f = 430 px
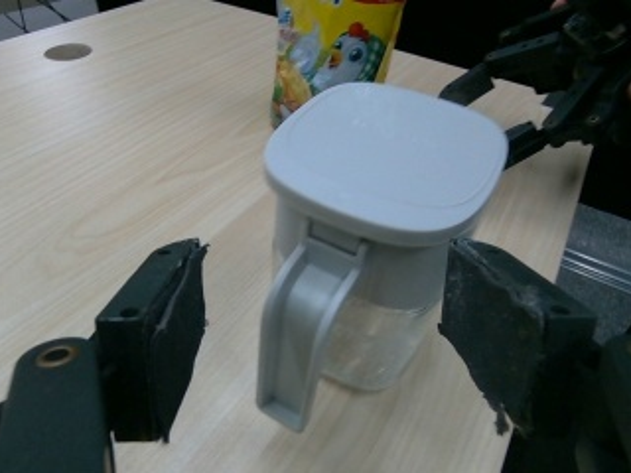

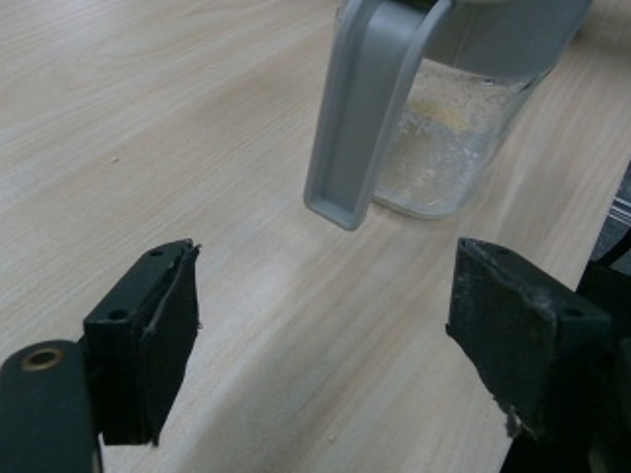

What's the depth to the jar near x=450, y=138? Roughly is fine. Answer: 152 mm.
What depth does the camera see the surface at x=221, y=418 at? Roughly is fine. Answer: 124 mm.
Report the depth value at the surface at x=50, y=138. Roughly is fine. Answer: 185 mm.
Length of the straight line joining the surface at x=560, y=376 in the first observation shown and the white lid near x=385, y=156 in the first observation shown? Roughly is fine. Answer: 89 mm.
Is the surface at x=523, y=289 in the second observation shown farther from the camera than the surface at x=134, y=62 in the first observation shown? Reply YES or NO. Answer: NO.
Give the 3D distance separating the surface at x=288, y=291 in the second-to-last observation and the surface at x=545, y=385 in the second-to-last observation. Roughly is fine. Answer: 81 mm.
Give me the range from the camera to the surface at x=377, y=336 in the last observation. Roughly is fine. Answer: 148 mm.
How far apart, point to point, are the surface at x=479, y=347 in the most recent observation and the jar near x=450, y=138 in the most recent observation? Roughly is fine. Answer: 85 mm.
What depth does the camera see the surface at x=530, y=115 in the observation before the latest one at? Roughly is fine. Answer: 439 mm.
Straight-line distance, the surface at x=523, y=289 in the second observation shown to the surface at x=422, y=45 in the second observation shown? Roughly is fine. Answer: 62 mm.
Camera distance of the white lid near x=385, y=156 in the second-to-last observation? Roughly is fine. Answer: 143 mm.
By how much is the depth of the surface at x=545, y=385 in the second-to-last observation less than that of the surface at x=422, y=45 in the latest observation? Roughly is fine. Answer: 31 mm.
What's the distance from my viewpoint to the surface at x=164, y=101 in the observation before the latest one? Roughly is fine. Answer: 389 mm.
